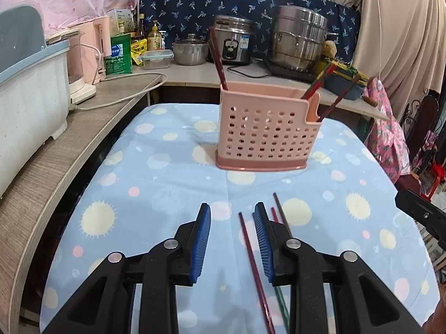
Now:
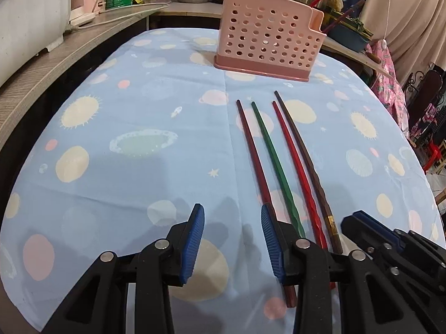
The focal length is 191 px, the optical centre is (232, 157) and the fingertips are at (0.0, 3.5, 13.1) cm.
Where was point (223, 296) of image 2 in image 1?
out of view
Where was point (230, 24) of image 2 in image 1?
[229, 129]
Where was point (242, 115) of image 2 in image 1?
[243, 229]
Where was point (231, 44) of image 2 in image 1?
[231, 147]
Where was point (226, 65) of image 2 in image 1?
[227, 165]
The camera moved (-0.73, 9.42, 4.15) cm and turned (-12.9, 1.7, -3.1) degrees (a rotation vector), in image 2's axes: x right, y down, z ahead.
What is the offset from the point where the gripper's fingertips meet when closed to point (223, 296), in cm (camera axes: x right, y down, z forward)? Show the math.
Same point in image 1: out of view, so can't triangulate
Depth by eye ≈ 11.2 cm
Right of the camera ≈ -0.7 cm
Down from the camera ≈ 10.1 cm
From the fingertips = (right, down, depth) − fingertips = (-0.7, 10.1, 11.2) − (0.0, 3.5, 13.1) = (-0.7, 6.6, -1.9) cm
Between the fingers? no
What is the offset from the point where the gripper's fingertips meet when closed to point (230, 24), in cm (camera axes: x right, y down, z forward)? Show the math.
Same point in image 1: (229, 129)
Lens distortion: too large to triangulate
Depth by eye ≈ 24.4 cm
Right of the camera ≈ -0.2 cm
Down from the camera ≈ -20.7 cm
From the fingertips = (right, down, depth) − fingertips = (-0.2, -20.7, 24.4) − (0.0, 3.5, 13.1) = (-0.2, -24.2, 11.3) cm
Between the fingers? no
